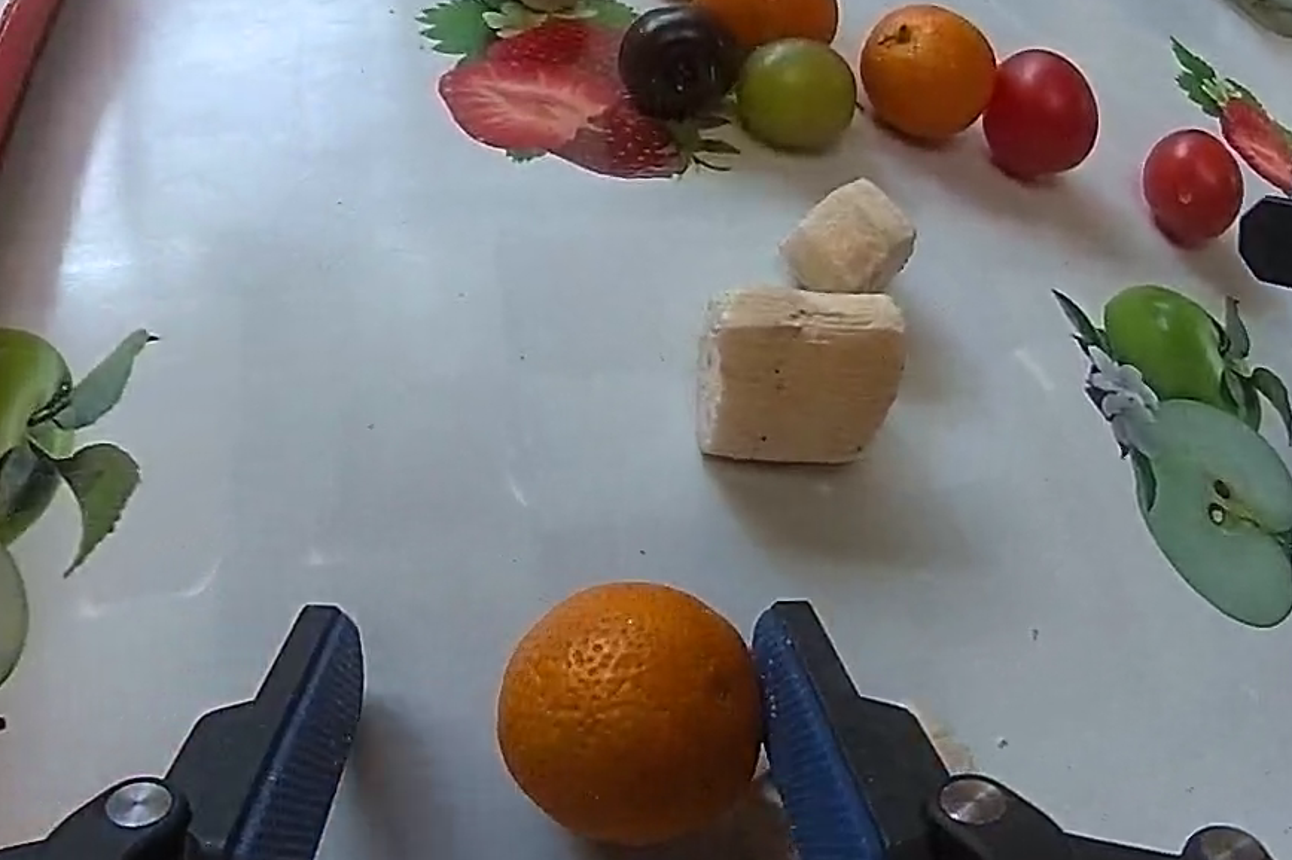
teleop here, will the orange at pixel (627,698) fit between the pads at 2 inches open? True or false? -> true
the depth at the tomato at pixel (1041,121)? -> Maybe 7.8 inches.
